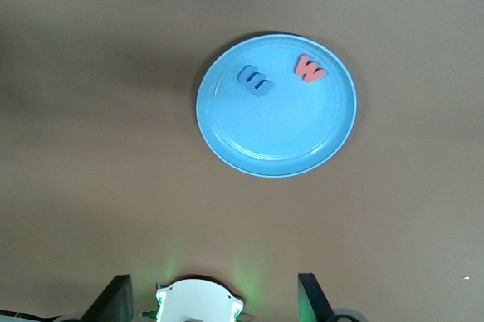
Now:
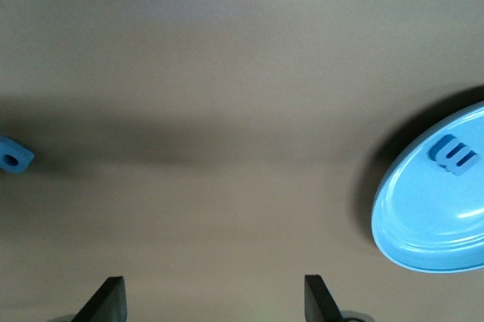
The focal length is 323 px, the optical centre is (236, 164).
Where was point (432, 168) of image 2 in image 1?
[239, 88]
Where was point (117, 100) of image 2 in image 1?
[30, 10]
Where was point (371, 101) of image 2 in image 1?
[191, 32]
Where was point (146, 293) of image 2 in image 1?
[62, 167]
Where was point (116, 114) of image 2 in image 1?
[31, 20]
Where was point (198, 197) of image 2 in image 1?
[89, 90]
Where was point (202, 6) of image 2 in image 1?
out of view
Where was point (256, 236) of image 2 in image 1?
[132, 128]
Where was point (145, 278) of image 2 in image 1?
[61, 153]
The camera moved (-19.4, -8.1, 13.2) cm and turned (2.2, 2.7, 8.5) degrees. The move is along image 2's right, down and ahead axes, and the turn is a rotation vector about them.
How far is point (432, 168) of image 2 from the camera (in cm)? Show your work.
In image 1: (239, 88)
Lens distortion: small
Without the rotation = (239, 88) rotated by (-2.2, -2.7, -8.5) degrees = (214, 102)
Shift in x = 214 - 432 = -218 px
Pixels from centre = 214 - 236 = -22 px
Depth = (focal length × move right - pixels from centre × move ahead) / shift = (323 × (-19.4) - (-22) × 13.2) / (-218) = (-6266.2 - (-290.4)) / (-218) = -5975.8 / (-218) = 27.4 cm
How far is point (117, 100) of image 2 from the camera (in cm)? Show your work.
In image 1: (30, 10)
Lens distortion: small
Without the rotation = (30, 10) rotated by (-2.2, -2.7, -8.5) degrees = (-9, 54)
Shift in x = -9 - 117 = -126 px
Pixels from centre = -9 - 236 = -245 px
Depth = (focal length × move right - pixels from centre × move ahead) / shift = (323 × (-19.4) - (-245) × 13.2) / (-126) = (-6266.2 - (-3234)) / (-126) = -3032.2 / (-126) = 24.1 cm
